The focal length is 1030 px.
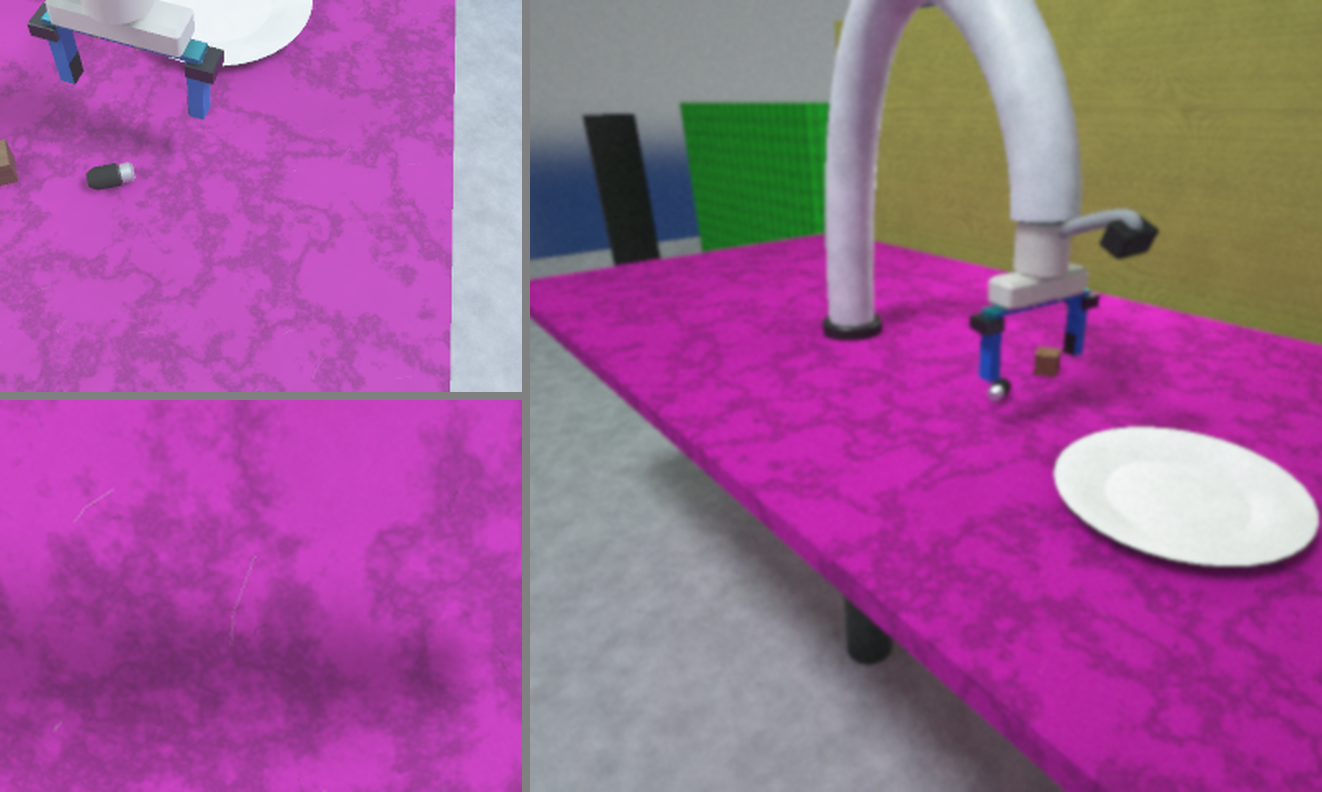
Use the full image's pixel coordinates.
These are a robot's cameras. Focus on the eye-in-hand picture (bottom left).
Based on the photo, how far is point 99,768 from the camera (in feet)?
0.772

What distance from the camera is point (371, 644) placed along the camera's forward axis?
0.718 feet

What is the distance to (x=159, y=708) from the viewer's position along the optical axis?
0.749ft

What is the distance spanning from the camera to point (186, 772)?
234 millimetres

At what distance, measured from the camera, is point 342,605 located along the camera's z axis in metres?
0.216

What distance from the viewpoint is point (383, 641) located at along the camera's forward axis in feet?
0.717

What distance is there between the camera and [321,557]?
0.696 ft

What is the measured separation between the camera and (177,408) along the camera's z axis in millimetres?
202
